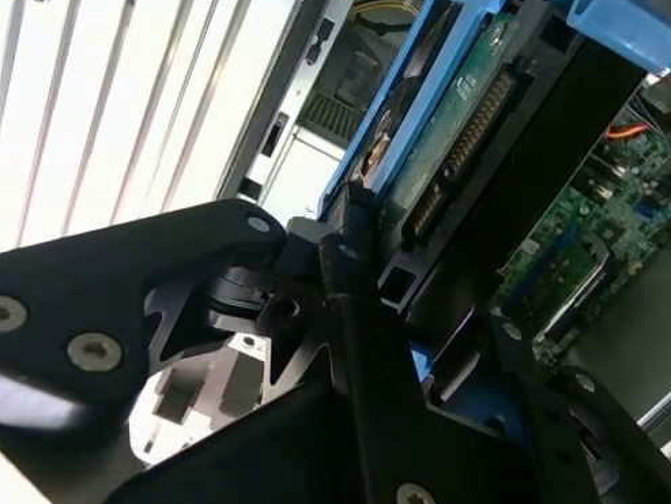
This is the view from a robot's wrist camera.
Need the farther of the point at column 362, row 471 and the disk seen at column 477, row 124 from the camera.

disk seen at column 477, row 124

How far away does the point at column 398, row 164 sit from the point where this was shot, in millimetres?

156

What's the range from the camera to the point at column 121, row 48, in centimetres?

45.9

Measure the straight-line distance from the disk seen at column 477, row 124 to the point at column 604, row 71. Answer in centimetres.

2.8

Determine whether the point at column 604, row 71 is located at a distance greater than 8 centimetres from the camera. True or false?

True.

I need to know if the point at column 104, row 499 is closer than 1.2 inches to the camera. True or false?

False.

